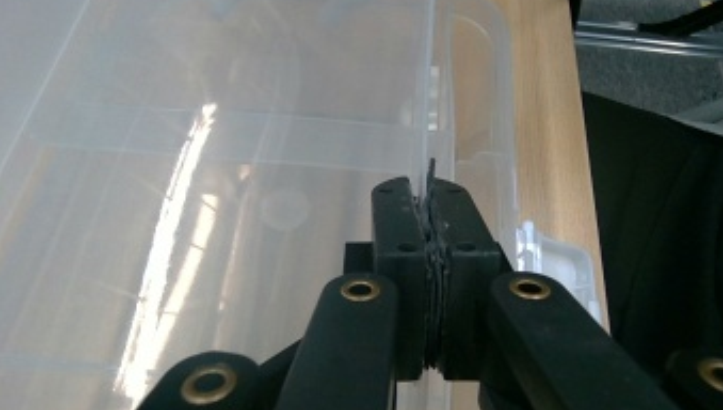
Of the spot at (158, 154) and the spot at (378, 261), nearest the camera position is the spot at (378, 261).
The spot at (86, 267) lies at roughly 22.8 cm from the camera.
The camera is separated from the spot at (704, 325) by 26.1 cm.
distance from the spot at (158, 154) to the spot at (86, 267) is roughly 6.9 cm
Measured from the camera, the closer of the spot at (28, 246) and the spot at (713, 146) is the spot at (28, 246).
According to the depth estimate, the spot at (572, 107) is 32.4 cm from the camera.
